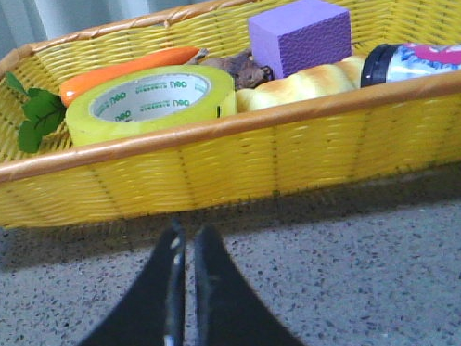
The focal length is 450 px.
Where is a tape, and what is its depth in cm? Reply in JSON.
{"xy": [162, 97], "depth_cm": 34.2}
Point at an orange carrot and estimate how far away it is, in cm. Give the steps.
Location: (78, 84)
Edges: (61, 95), (192, 46)
Size in the image = sqrt((192 - 61)**2 + (95 - 46)**2) = 140 px
True size ~ 13.4 cm
Depth = focal length * true size / size in the image = 450 * 13.4 / 140 = 43.1 cm
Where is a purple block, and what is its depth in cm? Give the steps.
Location: (304, 33)
Edges: (251, 50), (350, 21)
Size in the image = sqrt((350 - 251)**2 + (50 - 21)**2) = 103 px
True size ~ 8.4 cm
Depth = focal length * true size / size in the image = 450 * 8.4 / 103 = 36.7 cm
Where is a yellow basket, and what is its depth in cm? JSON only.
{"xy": [393, 128], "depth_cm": 21.7}
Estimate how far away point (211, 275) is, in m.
0.086
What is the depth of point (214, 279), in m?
0.085
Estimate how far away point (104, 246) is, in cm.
25.8
